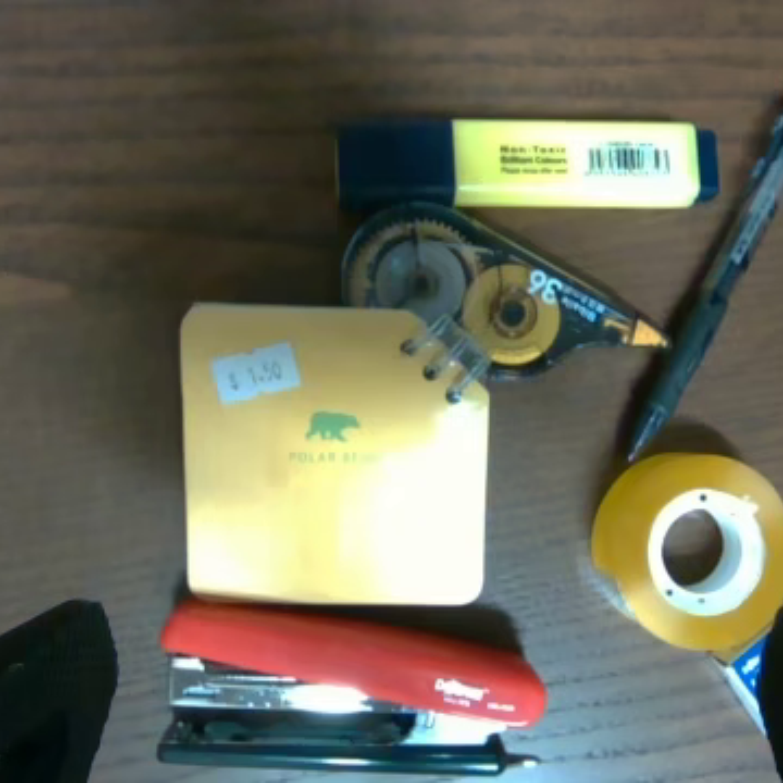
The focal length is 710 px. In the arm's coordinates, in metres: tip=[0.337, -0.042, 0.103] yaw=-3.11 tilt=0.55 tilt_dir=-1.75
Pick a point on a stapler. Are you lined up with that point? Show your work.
Stapler: at (307, 692)
Where the gripper would land: (383, 548)
Error right in the image: about -0.020 m
Error up in the image: about -0.037 m
Image right, in the arm's axes = (cos(yaw), sin(yaw)) = (cos(-3.11), sin(-3.11)) = (-1.000, -0.032)
Image up, in the arm's axes = (-sin(yaw), cos(yaw)) = (0.032, -1.000)
Move = error right * image right + error up * image up = -0.020 * (-1.000, -0.032) + (-0.037) * (0.032, -1.000) = (0.019, 0.038) m
Goal = tip + move = (0.337, -0.042) + (0.019, 0.038) = (0.356, -0.004) m
Distance to move = sqrt(0.019^2 + 0.038^2) = 0.042 m
Lined up (within 0.02 m)? 0.042 >= 0.02, so no
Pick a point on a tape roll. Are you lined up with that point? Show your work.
Tape roll: at (710, 616)
Where the gripper would land: (383, 548)
Error right in the image: about 0.092 m
Error up in the image: about -0.021 m
Image right, in the arm's axes = (cos(yaw), sin(yaw)) = (cos(-3.11), sin(-3.11)) = (-1.000, -0.032)
Image up, in the arm's axes = (-sin(yaw), cos(yaw)) = (0.032, -1.000)
Move = error right * image right + error up * image up = 0.092 * (-1.000, -0.032) + (-0.021) * (0.032, -1.000) = (-0.093, 0.018) m
Goal = tip + move = (0.337, -0.042) + (-0.093, 0.018) = (0.244, -0.024) m
Distance to move = sqrt((-0.093)^2 + 0.018^2) = 0.095 m
Lined up (within 0.02 m)? 0.095 >= 0.02, so no
